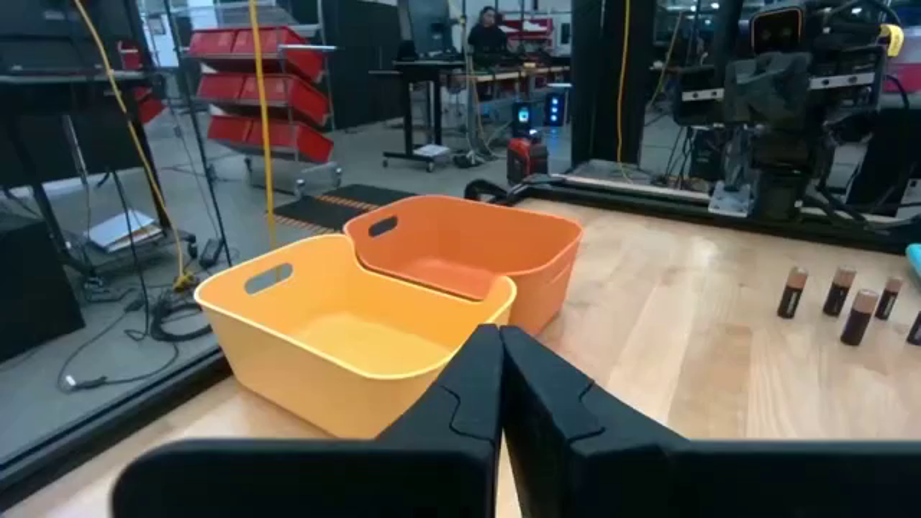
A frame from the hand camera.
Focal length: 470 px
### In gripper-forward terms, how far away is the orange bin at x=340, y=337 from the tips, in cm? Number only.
25.8

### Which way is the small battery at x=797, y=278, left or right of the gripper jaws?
right

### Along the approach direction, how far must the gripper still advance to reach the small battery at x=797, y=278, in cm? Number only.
30.1

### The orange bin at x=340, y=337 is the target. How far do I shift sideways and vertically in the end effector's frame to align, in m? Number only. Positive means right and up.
-0.118, -0.140

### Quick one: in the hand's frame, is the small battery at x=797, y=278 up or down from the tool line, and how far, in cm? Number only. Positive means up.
-10.2

